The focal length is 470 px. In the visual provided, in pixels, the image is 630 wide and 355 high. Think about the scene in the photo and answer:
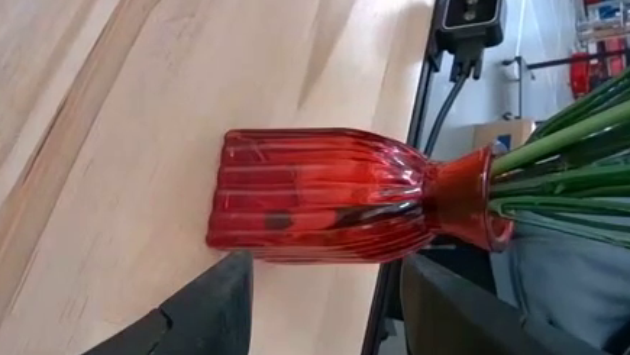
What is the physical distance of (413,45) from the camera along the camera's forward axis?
0.37m

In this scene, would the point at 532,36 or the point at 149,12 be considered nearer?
the point at 149,12

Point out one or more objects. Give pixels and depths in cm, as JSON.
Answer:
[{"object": "red ribbed vase", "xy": [317, 197], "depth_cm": 17.4}]

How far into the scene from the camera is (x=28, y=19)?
0.14m

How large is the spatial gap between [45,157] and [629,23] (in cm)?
501.7

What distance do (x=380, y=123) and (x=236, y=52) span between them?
13.7 centimetres

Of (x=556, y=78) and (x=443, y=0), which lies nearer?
(x=443, y=0)

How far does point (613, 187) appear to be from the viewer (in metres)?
0.13

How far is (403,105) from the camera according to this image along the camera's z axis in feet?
1.16

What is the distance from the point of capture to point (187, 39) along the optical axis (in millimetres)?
187

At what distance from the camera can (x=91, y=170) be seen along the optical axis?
0.15 metres

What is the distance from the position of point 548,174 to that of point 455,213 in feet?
0.10

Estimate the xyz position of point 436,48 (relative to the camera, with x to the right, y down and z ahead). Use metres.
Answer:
(0.101, -0.108, 0.402)

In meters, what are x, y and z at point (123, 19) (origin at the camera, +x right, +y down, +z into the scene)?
(-0.067, -0.055, 0.163)

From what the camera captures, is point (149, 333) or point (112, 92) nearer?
point (149, 333)

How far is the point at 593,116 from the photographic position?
0.429ft

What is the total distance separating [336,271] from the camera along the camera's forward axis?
26.6 cm

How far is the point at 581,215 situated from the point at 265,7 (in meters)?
0.16
